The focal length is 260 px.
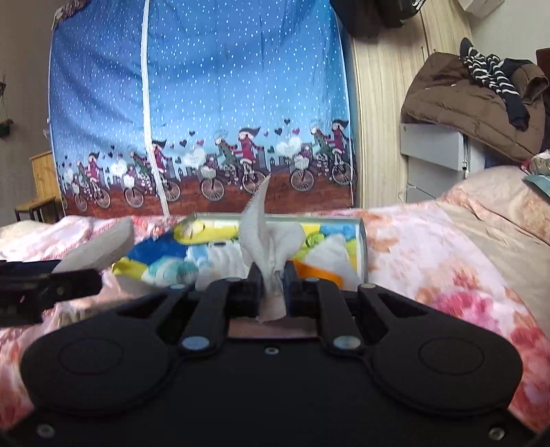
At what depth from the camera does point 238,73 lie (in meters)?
0.91

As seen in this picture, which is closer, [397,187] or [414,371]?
[414,371]

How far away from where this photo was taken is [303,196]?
109.9cm

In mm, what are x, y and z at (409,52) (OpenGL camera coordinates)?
(622, 840, -913)

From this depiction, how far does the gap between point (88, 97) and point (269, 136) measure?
89.3cm

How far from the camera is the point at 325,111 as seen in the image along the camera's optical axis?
3.293 ft

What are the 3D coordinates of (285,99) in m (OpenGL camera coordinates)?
(0.023, 0.523, -0.967)

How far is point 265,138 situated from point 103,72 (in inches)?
33.17

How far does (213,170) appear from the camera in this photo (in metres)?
1.01

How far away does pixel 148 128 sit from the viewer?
91.5 centimetres

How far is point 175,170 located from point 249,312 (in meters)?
1.02

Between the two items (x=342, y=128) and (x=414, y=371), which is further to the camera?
(x=342, y=128)

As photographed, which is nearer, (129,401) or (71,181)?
(129,401)

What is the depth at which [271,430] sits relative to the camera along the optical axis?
0.121 ft

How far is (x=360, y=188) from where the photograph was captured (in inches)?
43.84

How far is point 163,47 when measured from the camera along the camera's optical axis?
81.6cm

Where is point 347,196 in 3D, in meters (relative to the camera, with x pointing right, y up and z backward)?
(0.301, 0.134, -1.123)

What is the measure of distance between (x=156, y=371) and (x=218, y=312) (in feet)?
0.10

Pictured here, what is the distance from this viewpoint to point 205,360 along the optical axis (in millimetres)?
54

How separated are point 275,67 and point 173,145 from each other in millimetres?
531
